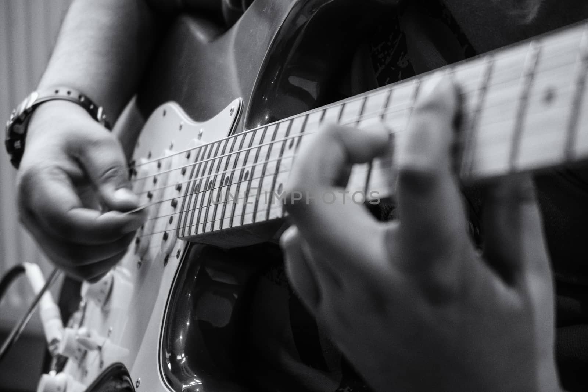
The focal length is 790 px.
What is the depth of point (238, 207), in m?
0.401
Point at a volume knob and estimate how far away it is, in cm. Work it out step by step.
Position in the image: (99, 290)
Endpoints: (88, 299), (113, 277)
Apparent size = √((113 - 88)² + (299 - 277)²) = 33 px
True size ≈ 2.4 cm
Distance = focal length × true size / apparent size = 790 × 2.4 / 33 = 57.5 cm
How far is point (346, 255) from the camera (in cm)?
30.9
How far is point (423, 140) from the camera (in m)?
0.297
